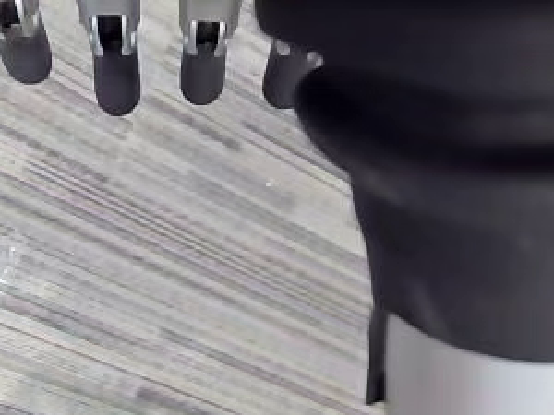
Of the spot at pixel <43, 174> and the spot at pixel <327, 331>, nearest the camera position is the spot at pixel <43, 174>.
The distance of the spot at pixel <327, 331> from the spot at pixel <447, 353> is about 67.6 centimetres.
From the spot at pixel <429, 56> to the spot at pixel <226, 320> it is 62.2 centimetres.
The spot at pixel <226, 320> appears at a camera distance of 65.8 centimetres.
